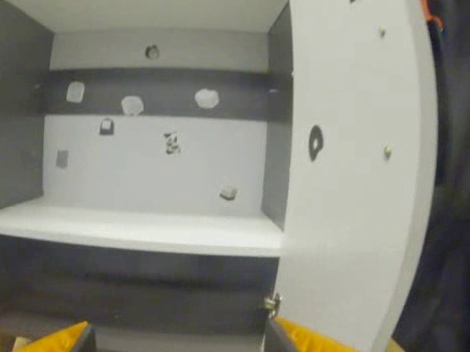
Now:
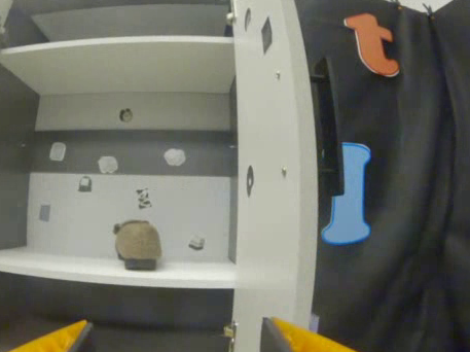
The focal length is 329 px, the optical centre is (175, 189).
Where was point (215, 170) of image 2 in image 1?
[252, 114]
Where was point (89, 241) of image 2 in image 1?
[111, 191]
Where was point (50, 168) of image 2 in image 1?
[68, 110]
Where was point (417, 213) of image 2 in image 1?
[449, 179]
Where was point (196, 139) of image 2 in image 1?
[232, 80]
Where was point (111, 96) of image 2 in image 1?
[135, 32]
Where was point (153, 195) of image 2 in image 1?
[182, 139]
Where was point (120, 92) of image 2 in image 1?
[146, 28]
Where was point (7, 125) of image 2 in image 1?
[18, 65]
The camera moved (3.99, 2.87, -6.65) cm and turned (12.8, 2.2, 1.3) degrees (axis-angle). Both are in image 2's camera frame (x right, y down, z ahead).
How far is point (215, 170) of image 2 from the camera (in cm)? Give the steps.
Same point in image 1: (252, 114)
Lens distortion: too large to triangulate
Estimated depth ≈ 79.6 cm
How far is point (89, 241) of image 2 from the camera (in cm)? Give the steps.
Same point in image 1: (111, 191)
Lens distortion: too large to triangulate
Estimated depth ≈ 78.9 cm
